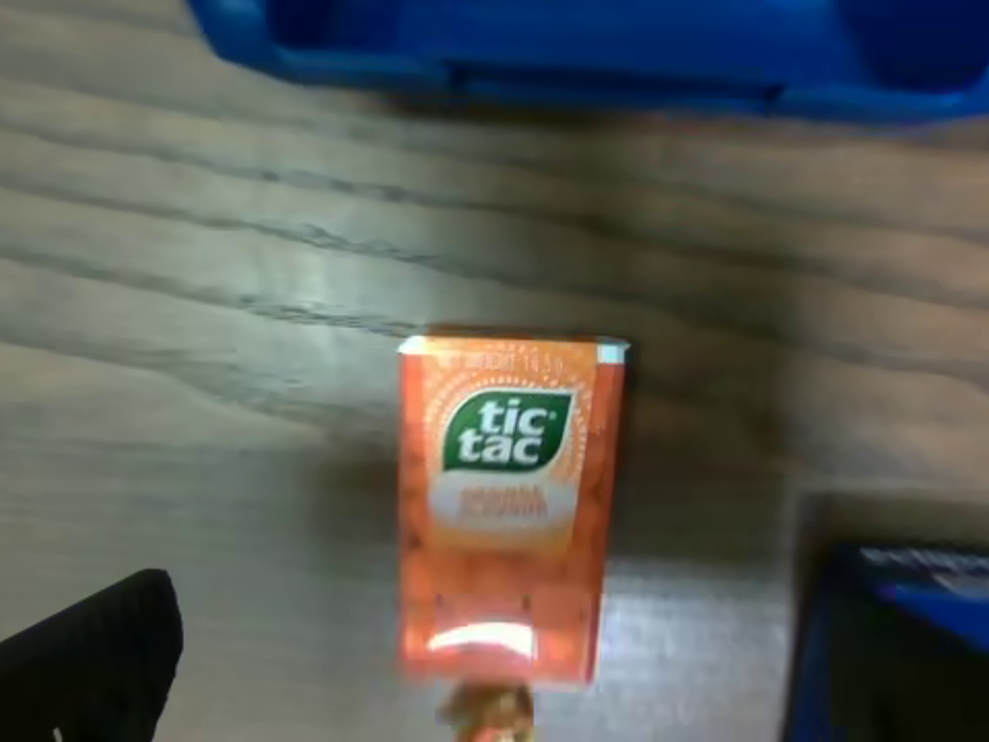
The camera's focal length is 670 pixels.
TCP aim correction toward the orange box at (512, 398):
Right by 0.2 cm, then up by 2.1 cm.
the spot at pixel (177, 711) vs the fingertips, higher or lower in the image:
Lower.
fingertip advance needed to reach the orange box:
2.9 cm.
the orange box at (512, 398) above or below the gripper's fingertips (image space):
Above.
